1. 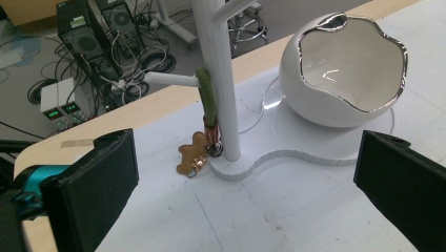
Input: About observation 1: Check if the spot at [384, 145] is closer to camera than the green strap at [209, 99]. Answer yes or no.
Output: Yes
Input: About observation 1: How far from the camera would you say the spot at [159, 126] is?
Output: 33.5 centimeters
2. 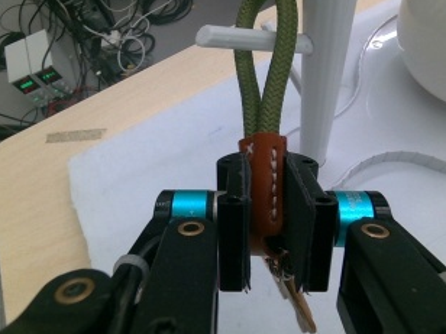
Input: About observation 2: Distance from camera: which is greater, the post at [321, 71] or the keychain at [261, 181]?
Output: The post
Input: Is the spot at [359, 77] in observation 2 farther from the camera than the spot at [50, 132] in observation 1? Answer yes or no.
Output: No
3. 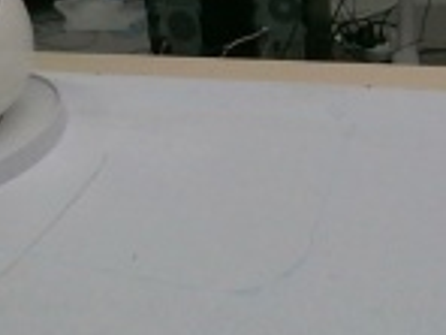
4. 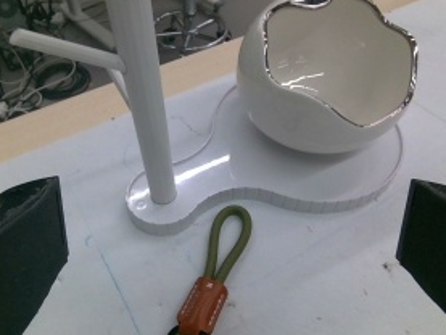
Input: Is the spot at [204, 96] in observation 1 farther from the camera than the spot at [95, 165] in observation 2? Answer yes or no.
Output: No
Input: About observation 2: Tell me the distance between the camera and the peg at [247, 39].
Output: 9.4 centimeters
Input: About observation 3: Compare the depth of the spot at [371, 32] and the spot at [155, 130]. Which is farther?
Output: The spot at [371, 32]
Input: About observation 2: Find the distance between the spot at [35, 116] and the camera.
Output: 128.0 centimeters
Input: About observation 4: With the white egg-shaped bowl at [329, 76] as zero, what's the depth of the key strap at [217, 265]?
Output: -6.9 centimeters
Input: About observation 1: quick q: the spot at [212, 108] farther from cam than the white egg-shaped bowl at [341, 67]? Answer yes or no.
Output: No
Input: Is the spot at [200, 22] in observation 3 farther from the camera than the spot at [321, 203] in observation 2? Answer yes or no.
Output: Yes
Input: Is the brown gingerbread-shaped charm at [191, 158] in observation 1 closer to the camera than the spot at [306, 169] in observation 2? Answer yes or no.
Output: No
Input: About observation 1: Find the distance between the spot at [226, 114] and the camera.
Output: 20.6 centimeters
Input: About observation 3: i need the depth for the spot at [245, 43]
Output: 185.1 centimeters
